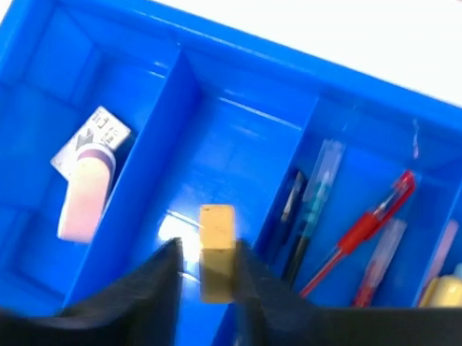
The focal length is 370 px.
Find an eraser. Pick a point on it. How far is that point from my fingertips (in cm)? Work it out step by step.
Where the fingertips would meet: at (207, 247), depth: about 14.9 cm
Eraser: at (216, 219), depth: about 14.0 cm
Ahead = object depth - fingertip depth = 14.0 - 14.9 = -0.9 cm
Right of the fingertips: about 0.4 cm
Down from the fingertips: about -1.2 cm
Total distance = sqrt(ahead^2 + right^2 + down^2) = sqrt((-0.9)^2 + 0.4^2 + (-1.2)^2) = 1.6 cm
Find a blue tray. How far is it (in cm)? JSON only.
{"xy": [226, 108], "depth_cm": 25.9}
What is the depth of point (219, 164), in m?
0.256
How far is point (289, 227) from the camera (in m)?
0.237
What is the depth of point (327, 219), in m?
0.241
